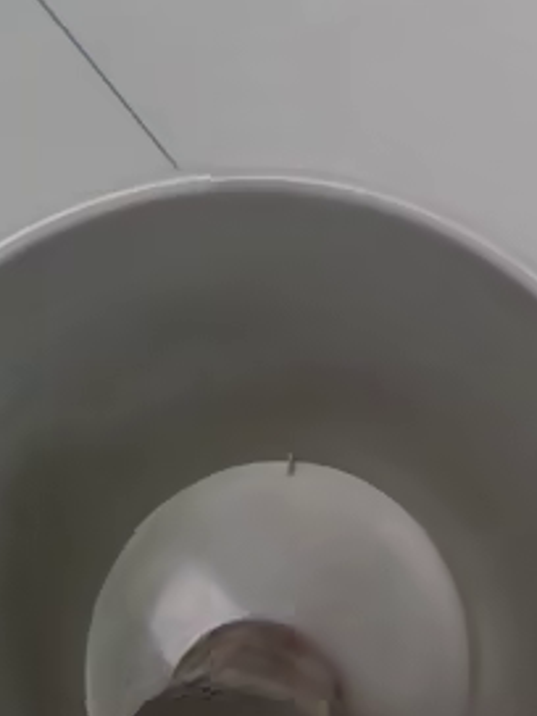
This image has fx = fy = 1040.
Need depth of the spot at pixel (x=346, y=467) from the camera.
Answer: Around 15.5 in.
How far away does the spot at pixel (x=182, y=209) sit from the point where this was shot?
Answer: Roughly 9.9 in.
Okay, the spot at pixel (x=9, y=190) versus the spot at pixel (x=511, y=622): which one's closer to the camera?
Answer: The spot at pixel (x=511, y=622) is nearer the lens.
